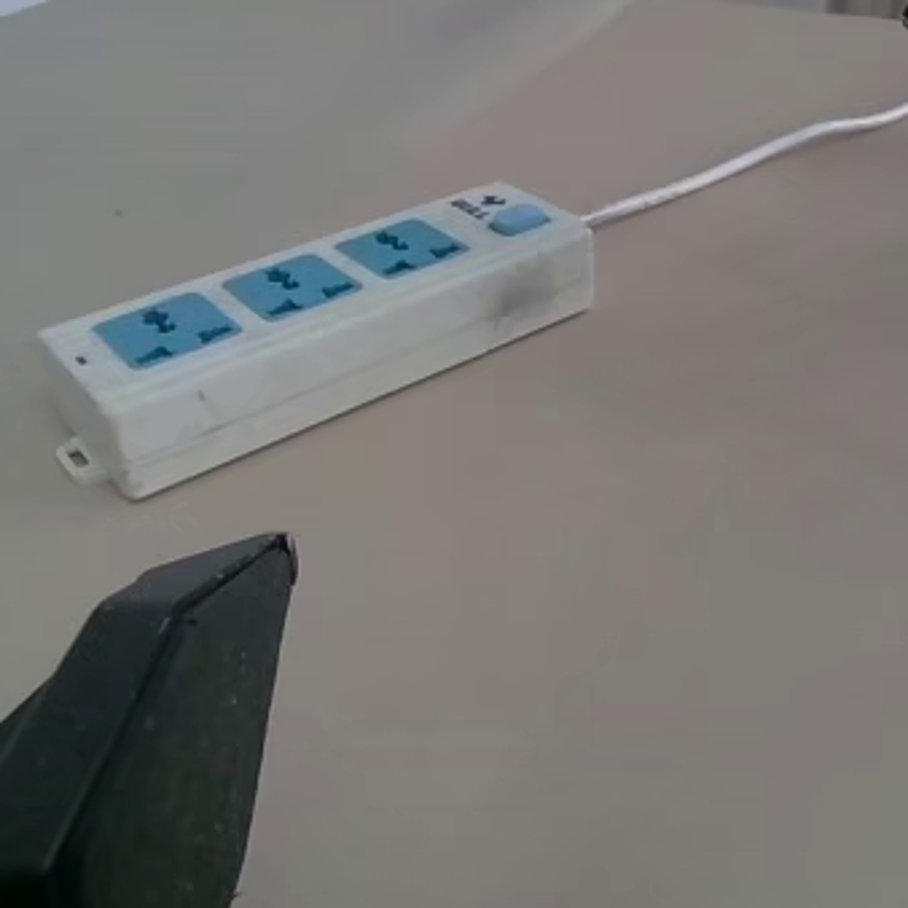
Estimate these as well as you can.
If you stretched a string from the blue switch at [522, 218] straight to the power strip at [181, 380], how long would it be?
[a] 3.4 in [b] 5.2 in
[b]
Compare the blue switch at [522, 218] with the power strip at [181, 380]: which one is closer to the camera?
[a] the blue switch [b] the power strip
[b]
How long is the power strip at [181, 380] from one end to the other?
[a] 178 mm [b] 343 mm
[a]
